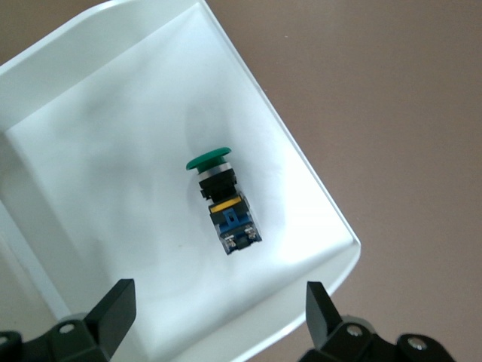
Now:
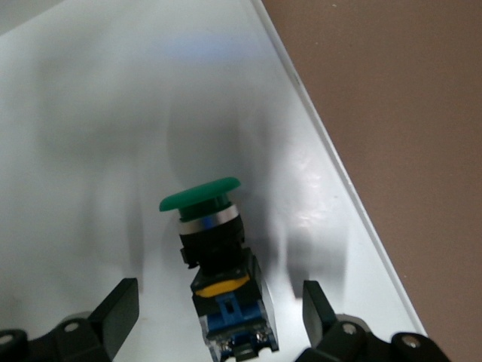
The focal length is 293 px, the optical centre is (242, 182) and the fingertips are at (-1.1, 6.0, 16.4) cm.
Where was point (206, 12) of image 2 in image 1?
[202, 54]
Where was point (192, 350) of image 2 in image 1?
[211, 255]
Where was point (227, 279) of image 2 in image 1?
[228, 200]
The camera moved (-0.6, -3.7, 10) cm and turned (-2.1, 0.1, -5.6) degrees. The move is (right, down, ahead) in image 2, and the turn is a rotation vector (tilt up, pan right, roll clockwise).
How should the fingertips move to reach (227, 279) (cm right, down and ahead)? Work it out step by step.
In image 1: (228, 200)
Lens distortion: small
With the camera's turn undone = (228, 200) rotated by (2.1, -0.1, 5.6) degrees = (226, 188)
Disparity in y = 188 - 279 = -91 px
Pixels from centre = 188 - 182 = 6 px
Depth = (focal length · move down - pixels from centre · move ahead) / disparity = (293 · (-3.7) - 6 · 10) / (-91) = (-1084.1 - 60) / (-91) = -1144.1 / (-91) = 12.6 cm
Right of the camera = (x - centre x) · depth / focal length = (227 - 242) · 12.6 / 293 = -0.6 cm
Down from the camera = (y - centre y) · depth / focal length = (279 - 182) · 12.6 / 293 = 4.2 cm
From the fingertips = (right, down, depth) - fingertips = (-0.6, 4.2, 12.6) - (-1.1, 6.0, 16.4) = (0.5, -1.8, -3.8) cm
Between the fingers? no
